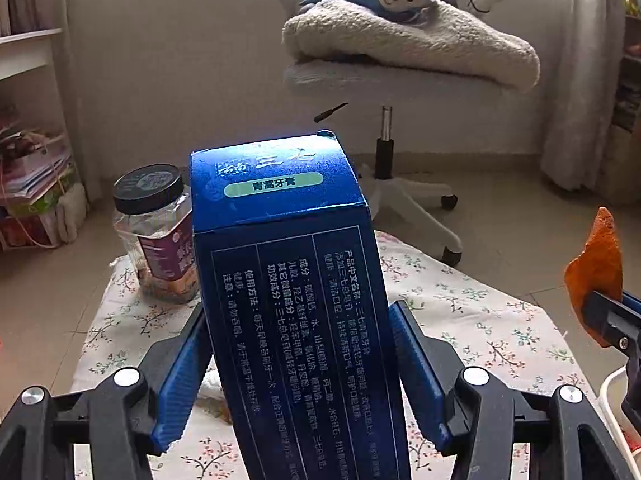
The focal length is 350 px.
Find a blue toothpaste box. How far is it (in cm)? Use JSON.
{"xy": [288, 261], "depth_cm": 10.2}
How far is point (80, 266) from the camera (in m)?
0.940
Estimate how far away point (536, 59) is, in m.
0.545
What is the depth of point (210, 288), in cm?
9.9
